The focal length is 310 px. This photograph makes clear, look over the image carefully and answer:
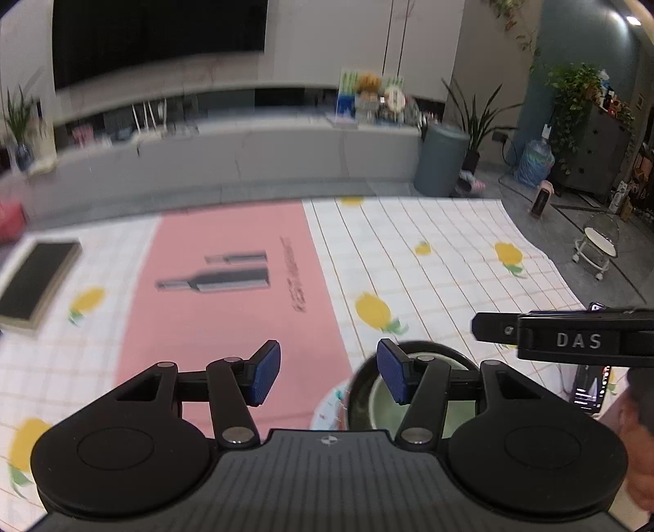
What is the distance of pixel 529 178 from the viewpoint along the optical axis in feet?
6.38

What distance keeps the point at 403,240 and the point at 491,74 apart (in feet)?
6.14

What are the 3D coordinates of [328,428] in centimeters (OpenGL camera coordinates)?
(0.0, -14.6, -26.2)

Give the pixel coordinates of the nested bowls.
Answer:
(368,403)

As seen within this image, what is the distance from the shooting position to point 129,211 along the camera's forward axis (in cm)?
126.4

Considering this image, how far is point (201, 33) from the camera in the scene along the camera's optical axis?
102.3 centimetres

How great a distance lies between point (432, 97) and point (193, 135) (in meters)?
1.43

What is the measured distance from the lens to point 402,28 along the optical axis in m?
1.28

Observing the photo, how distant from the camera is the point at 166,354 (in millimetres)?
327

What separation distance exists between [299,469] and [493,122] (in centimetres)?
224.0

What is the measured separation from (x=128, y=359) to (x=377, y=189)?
1.49 meters

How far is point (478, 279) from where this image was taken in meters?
0.49

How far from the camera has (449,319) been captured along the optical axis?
0.41 meters

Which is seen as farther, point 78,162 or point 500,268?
point 78,162

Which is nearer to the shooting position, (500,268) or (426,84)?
(500,268)

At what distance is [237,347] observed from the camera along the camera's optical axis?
0.35m

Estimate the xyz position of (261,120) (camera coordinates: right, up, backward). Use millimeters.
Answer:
(-354, 817, -1459)
